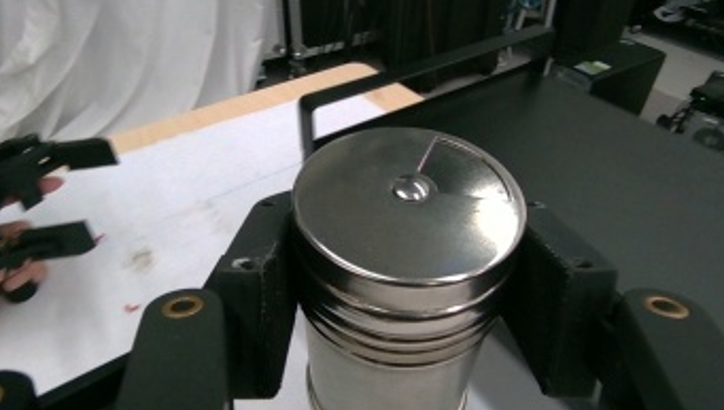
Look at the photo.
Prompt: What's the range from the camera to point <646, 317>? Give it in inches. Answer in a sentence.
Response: The picture puts point <646, 317> at a depth of 2.5 in.

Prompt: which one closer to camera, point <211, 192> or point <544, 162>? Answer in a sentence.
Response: Between point <211, 192> and point <544, 162>, the one closer to the camera is point <544, 162>.

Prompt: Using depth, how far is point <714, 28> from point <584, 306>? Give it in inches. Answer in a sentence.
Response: The straight-line distance between point <714, 28> and point <584, 306> is 116.1 in.

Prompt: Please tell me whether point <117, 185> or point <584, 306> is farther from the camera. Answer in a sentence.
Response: Of point <117, 185> and point <584, 306>, the more remote from the camera is point <117, 185>.

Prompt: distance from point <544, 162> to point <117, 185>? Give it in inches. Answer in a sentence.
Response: Between point <544, 162> and point <117, 185>, the distance is 16.6 in.

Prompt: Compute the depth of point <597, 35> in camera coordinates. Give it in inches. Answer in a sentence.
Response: Point <597, 35> lies at roughly 83.8 in from the camera.

